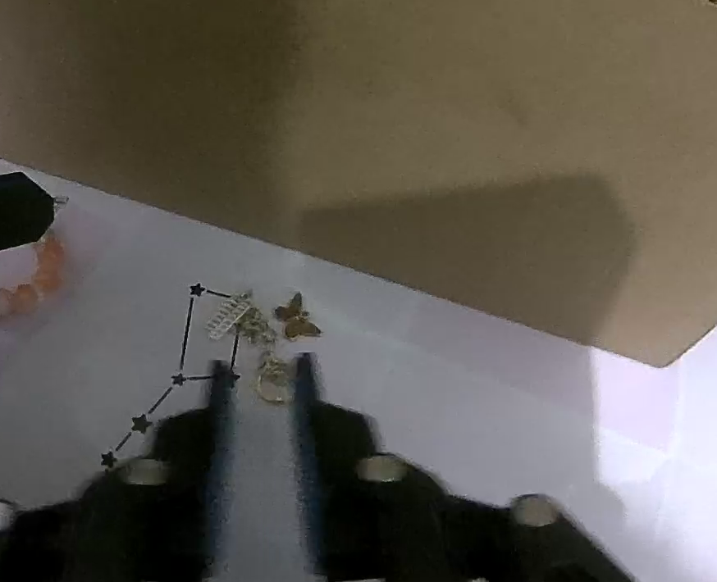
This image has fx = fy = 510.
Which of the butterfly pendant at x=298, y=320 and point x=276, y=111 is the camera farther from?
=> the butterfly pendant at x=298, y=320
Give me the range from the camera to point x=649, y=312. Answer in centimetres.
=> around 13.3 centimetres
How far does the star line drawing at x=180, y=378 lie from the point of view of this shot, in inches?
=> around 5.5 inches
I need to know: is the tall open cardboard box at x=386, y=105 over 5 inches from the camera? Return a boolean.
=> false
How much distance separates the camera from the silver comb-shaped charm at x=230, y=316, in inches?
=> around 6.0 inches
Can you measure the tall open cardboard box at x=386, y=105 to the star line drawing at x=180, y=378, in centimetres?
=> around 9.5 centimetres
